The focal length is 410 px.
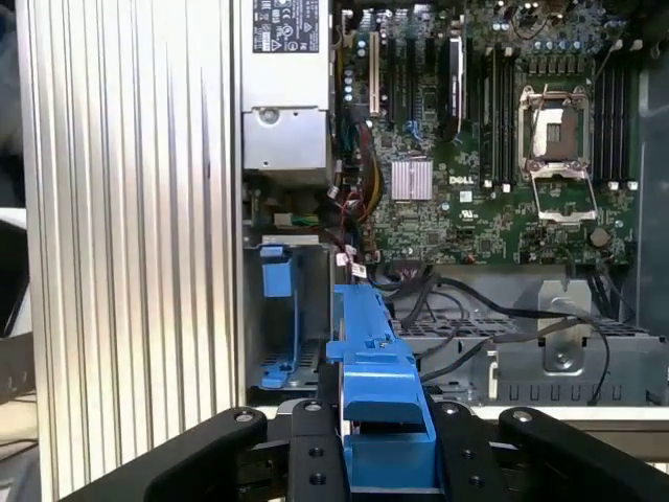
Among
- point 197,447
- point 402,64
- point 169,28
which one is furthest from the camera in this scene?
point 169,28

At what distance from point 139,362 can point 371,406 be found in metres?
0.482

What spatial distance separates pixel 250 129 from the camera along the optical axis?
0.311 metres

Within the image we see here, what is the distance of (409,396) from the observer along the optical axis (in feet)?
0.316

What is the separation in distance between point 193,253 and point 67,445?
0.286m

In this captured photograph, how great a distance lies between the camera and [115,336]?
49.9 cm

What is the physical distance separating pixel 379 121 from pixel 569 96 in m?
0.207

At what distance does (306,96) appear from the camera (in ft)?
1.012

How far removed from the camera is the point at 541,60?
443 millimetres

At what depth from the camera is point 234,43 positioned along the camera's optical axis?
30.5cm

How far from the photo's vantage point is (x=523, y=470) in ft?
0.329

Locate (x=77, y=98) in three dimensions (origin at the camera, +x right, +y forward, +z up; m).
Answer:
(-0.310, 0.485, 0.185)

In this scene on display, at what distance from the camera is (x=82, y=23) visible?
479 millimetres

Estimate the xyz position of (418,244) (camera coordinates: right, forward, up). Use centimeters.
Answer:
(9.2, 45.9, 1.0)

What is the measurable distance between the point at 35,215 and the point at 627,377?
67.1 centimetres

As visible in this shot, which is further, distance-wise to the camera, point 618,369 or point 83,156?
point 83,156

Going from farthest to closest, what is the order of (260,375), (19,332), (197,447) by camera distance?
(19,332) → (260,375) → (197,447)

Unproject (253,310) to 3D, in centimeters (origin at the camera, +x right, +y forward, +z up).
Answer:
(-7.1, 35.2, -4.9)

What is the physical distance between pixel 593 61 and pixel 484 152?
153mm

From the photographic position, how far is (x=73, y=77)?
0.484 metres

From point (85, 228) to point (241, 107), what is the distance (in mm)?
310

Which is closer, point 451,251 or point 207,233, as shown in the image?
point 451,251
